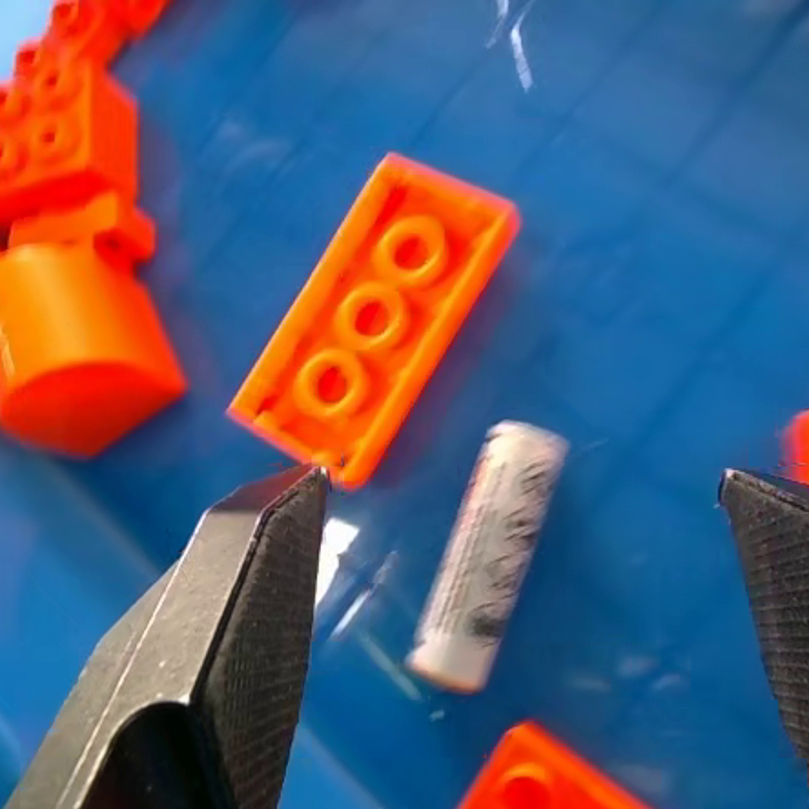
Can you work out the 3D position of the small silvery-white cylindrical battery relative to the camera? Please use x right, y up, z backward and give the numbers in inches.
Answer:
0.7, -0.2, -5.3
